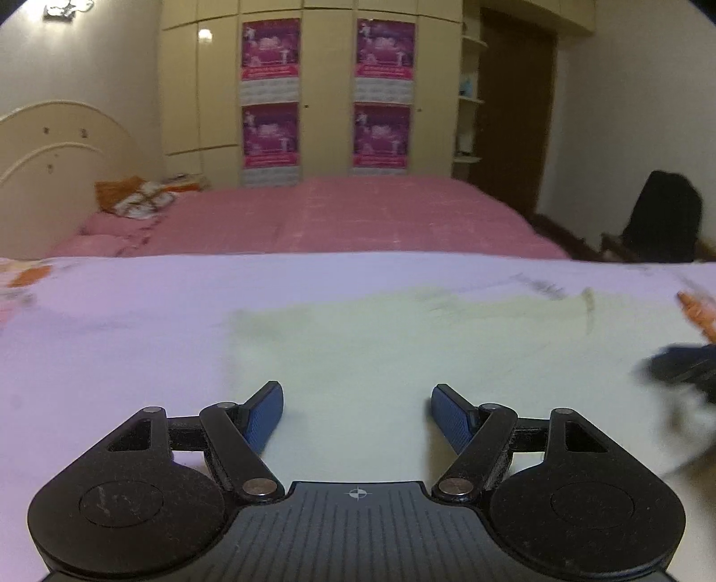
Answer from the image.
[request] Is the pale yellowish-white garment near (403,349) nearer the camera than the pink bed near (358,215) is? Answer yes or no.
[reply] Yes
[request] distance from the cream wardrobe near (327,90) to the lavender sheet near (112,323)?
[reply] That's roughly 2220 mm.
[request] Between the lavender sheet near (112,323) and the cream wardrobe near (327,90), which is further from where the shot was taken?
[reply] The farther one is the cream wardrobe.
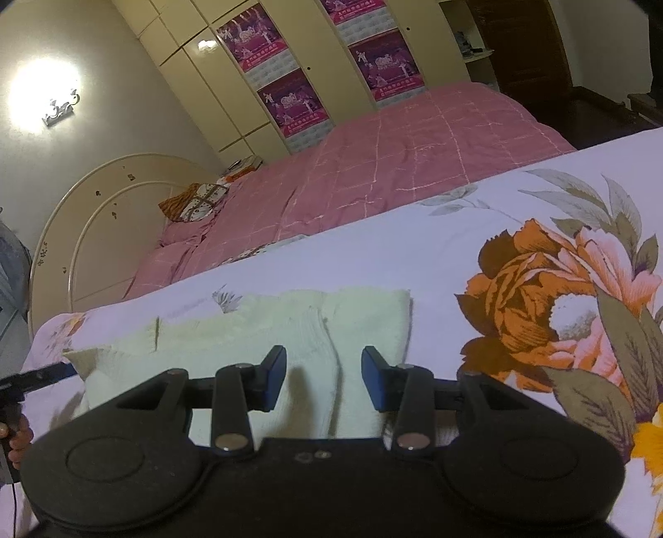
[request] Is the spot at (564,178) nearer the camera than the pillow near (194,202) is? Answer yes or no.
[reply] Yes
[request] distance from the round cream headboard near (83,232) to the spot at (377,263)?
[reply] That's roughly 1604 mm.
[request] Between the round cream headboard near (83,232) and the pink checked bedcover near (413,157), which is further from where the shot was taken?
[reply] The farther one is the round cream headboard.
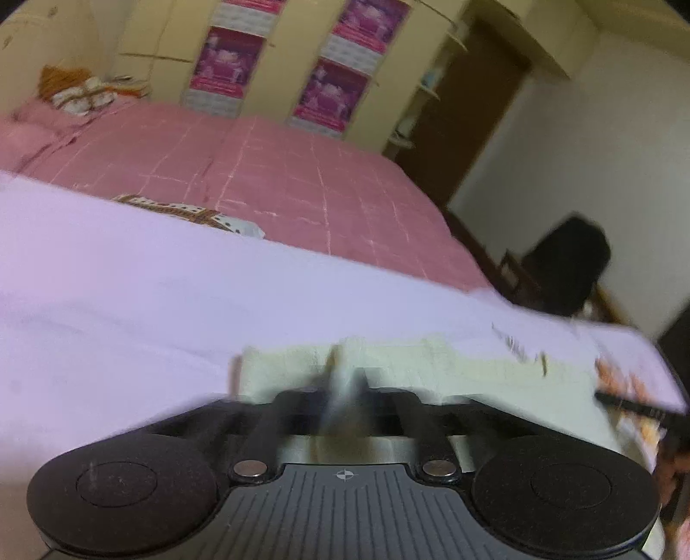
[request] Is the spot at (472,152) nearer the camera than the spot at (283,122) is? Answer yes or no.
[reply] No
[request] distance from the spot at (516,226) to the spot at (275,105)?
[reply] That's roughly 2244 mm.
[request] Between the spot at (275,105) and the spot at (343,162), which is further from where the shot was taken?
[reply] The farther one is the spot at (275,105).
